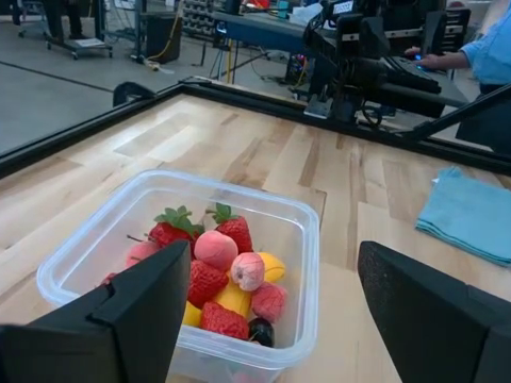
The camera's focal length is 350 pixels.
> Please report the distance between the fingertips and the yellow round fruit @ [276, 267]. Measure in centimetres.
Around 21.4 cm to the yellow round fruit @ [276, 267].
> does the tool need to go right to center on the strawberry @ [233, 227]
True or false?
False.
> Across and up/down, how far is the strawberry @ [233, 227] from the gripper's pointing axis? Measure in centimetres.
The sideways and vertical offset from the gripper's axis to the strawberry @ [233, 227] is 2.1 cm left and 8.2 cm down.
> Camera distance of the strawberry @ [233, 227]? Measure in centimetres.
Roughly 32.0 cm.
